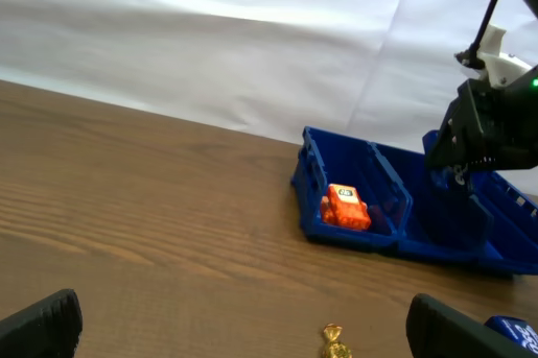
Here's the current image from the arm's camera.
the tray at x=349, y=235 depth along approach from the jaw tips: 9.8 in
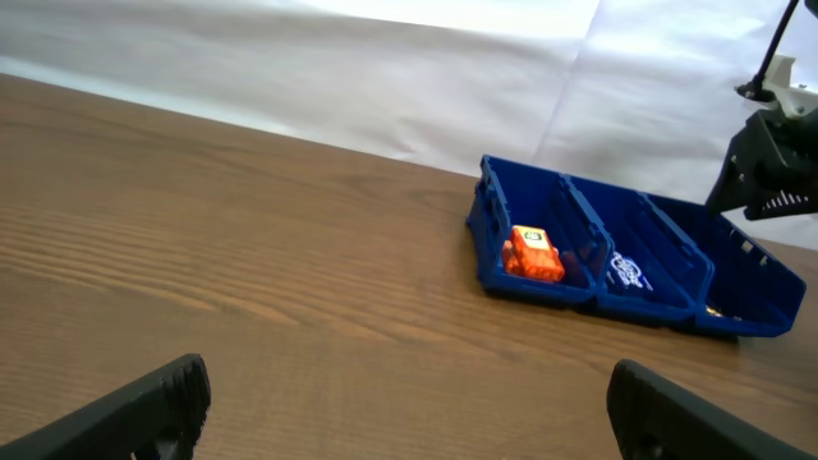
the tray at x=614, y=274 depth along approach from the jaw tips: 11.2 in
